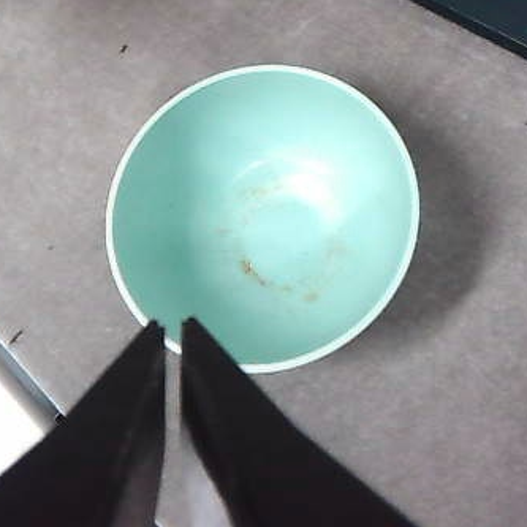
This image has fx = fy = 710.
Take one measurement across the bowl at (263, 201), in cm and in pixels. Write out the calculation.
Actual size ~ 11.4 cm
Edges: (114, 174), (410, 257)
Apparent size = sqrt((410 - 114)**2 + (257 - 174)**2) = 307 px
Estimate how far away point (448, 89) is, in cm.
31.3
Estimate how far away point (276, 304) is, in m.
0.305
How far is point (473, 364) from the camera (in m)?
0.275
